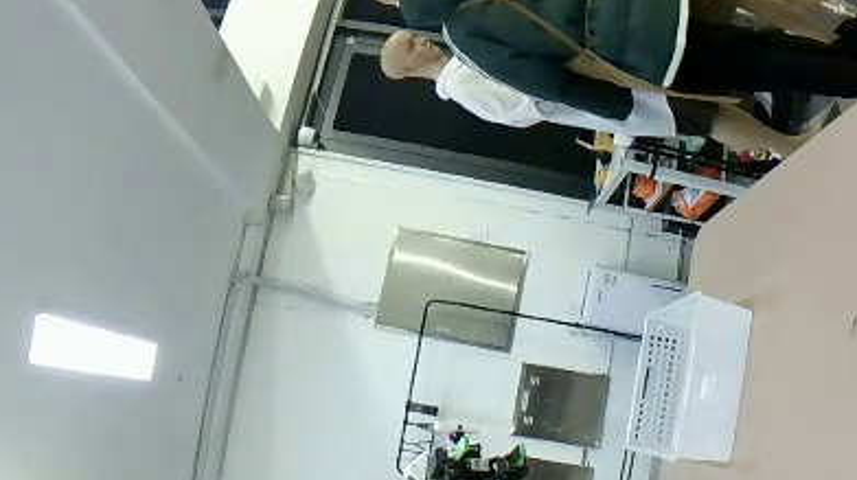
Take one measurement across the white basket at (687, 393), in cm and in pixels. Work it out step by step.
Real size ≈ 19.7 cm
Edges: (677, 456), (702, 293)
Size in pixels = √((702 − 677)² + (456 − 293)²) = 165 px
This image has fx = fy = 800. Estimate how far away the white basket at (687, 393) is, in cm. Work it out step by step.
Distance = focal length × real size / size in pixels = 800 × 19.7 / 165 = 95.5 cm
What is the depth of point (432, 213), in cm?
433.0
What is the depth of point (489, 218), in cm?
437.1
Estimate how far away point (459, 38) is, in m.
1.98
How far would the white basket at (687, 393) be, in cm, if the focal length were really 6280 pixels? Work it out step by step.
Distance = focal length × real size / size in pixels = 6280 × 19.7 / 165 = 749.8 cm
